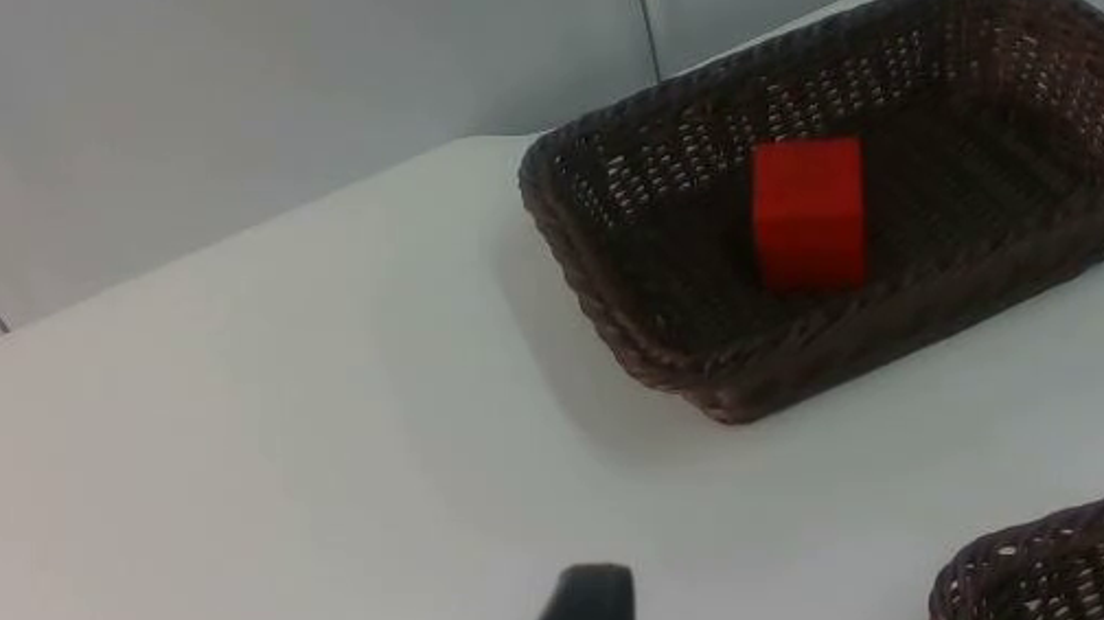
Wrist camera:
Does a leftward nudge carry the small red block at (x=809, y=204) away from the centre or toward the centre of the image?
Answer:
toward the centre
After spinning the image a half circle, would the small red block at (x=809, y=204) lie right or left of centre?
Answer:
left
